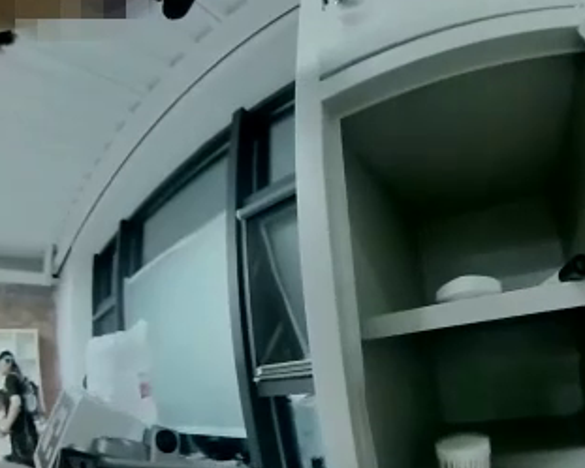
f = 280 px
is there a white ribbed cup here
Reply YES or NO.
YES.

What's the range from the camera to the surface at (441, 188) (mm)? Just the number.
466

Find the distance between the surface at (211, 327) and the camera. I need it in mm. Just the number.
1353

